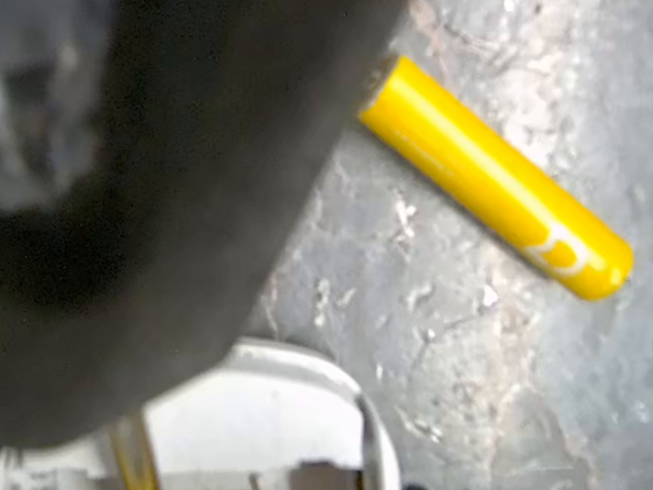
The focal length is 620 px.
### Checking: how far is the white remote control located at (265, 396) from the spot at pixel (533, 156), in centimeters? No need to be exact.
I get 5 centimeters.

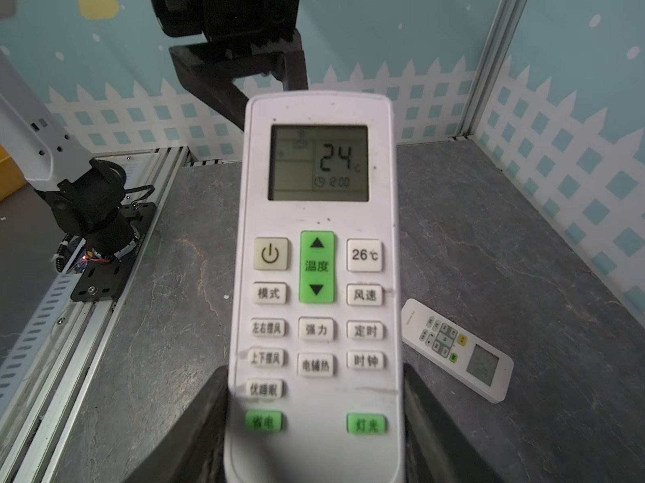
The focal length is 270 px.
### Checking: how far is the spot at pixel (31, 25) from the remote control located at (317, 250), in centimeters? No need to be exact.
I get 76 centimeters.

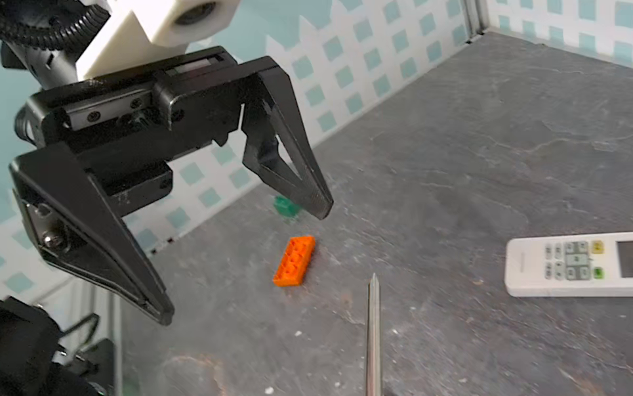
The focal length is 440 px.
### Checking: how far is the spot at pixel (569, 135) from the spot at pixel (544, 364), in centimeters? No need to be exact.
I get 28 centimeters.

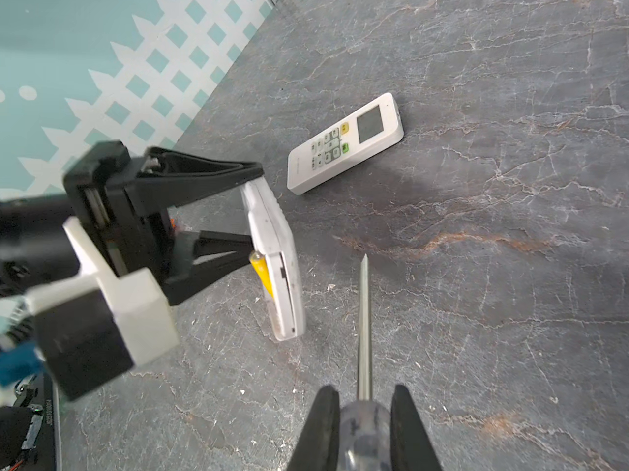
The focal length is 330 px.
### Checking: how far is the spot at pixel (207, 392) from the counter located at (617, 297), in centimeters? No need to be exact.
I get 32 centimeters.

